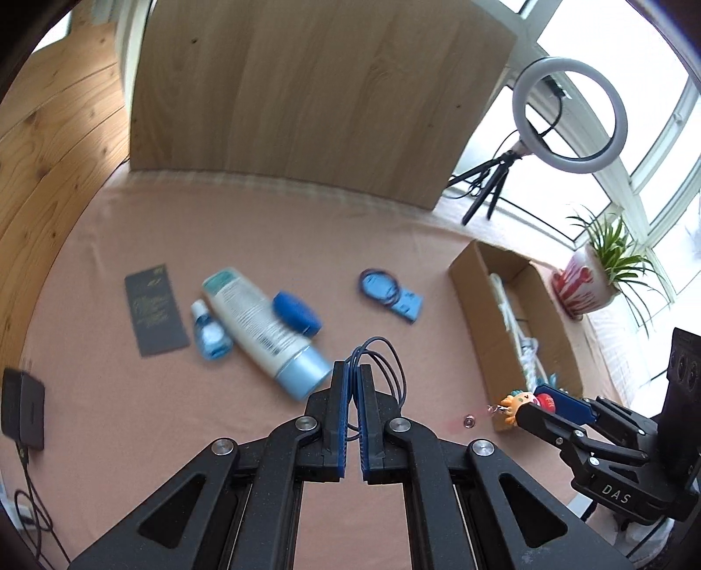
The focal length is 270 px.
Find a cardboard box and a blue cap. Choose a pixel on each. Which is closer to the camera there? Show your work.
Cardboard box: pixel (539, 315), depth ≈ 38.0 cm
Blue cap: pixel (307, 368), depth ≈ 20.7 cm
Compare the depths: 20.7 < 38.0
Closer to the camera: blue cap
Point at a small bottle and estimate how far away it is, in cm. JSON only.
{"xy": [213, 341], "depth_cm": 20.5}
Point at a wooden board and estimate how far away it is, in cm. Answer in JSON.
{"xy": [363, 95], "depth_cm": 30.9}
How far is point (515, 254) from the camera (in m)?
0.39
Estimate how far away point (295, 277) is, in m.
0.29
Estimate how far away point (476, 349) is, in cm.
32.0
